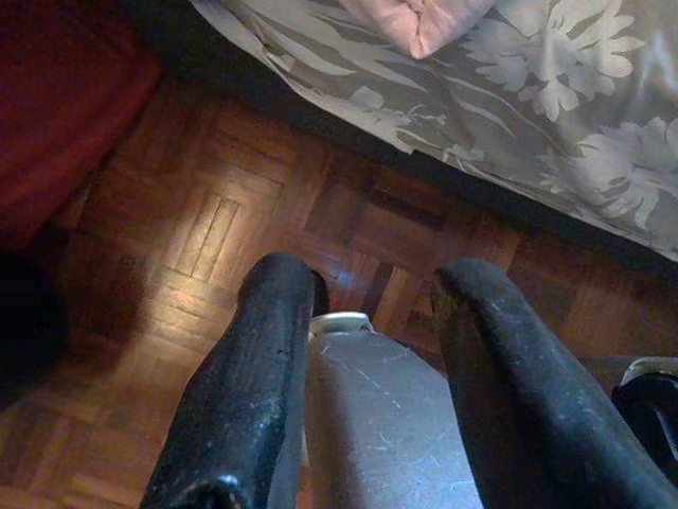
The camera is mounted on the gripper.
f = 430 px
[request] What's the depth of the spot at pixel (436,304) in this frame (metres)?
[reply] Close to 0.10 metres.
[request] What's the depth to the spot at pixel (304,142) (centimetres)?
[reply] About 64 centimetres.
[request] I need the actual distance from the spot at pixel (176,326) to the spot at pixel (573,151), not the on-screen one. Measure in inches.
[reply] About 22 inches, straight-line.
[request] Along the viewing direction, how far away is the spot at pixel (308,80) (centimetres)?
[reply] Approximately 40 centimetres.
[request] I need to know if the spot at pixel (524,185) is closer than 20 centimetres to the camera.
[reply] no
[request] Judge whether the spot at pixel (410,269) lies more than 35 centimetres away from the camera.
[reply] yes
